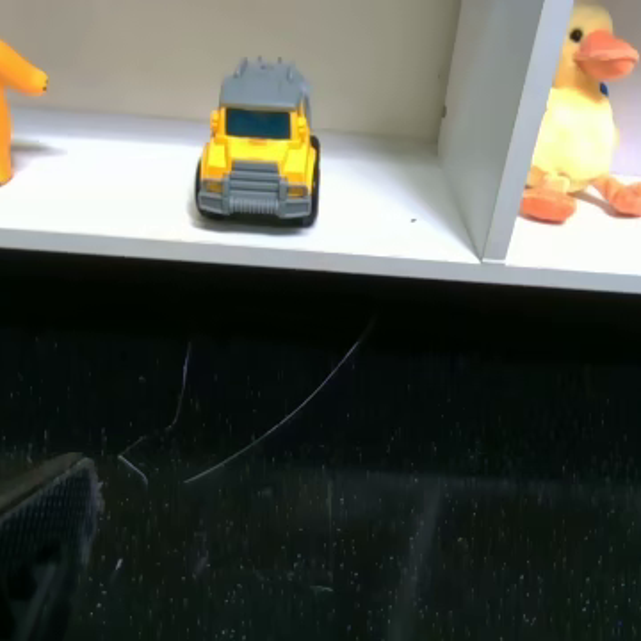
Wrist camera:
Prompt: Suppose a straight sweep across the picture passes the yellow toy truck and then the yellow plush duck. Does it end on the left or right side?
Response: right

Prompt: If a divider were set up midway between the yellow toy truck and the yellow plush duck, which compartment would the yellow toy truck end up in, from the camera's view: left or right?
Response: left

